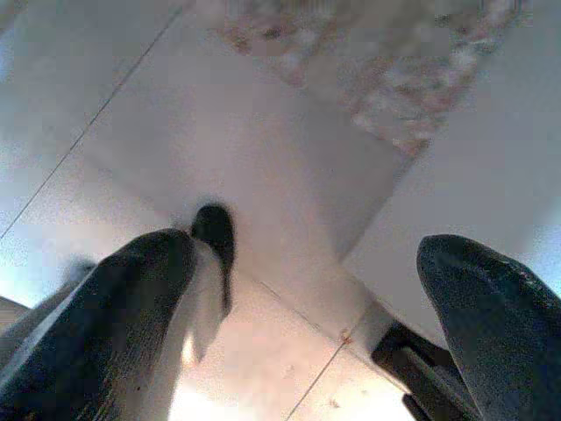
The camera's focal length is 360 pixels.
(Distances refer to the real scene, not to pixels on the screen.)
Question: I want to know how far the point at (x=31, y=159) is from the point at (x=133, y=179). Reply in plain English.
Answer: The real-world distance between the point at (x=31, y=159) and the point at (x=133, y=179) is approximately 0.175 metres.

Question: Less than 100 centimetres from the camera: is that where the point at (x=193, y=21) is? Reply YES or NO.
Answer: YES.

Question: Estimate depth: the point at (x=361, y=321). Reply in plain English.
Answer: In camera coordinates, the point at (x=361, y=321) has a depth of 0.627 metres.

